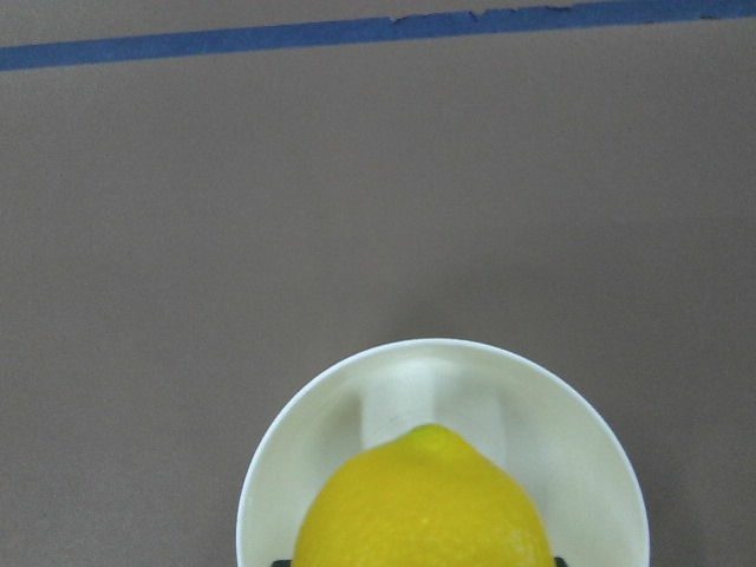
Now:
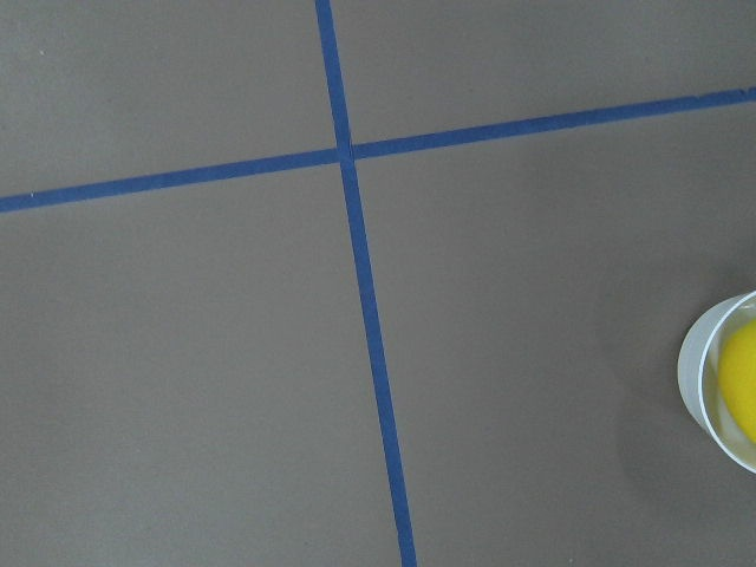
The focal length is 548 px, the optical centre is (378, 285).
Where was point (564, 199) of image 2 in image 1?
[154, 173]
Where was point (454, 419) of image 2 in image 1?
out of view
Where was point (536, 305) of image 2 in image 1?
[91, 344]
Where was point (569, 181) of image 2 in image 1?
[167, 145]
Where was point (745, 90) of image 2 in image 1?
[477, 16]
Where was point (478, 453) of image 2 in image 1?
out of view
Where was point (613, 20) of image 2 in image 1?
out of view
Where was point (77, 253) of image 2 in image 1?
out of view
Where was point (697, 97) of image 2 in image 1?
[393, 23]
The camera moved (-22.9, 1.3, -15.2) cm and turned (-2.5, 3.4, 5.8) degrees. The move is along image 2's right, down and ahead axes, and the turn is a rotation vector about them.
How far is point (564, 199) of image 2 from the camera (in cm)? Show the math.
In image 1: (154, 173)
Lens distortion: small
With the camera's turn undone = (154, 173) rotated by (2.5, -3.4, -5.8) degrees = (101, 170)
Shift in x = 101 − 564 = -463 px
Pixels from centre = 101 − 378 = -277 px
Depth = (focal length × move right − pixels from centre × move ahead) / shift = (548 × (-22.9) − (-277) × (-15.2)) / (-463) = (-12549.2 − 4210.4) / (-463) = -16759.6 / (-463) = 36.2 cm
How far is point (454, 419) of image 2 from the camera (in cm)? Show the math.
In image 1: out of view, so can't triangulate
Depth ≈ 36.5 cm
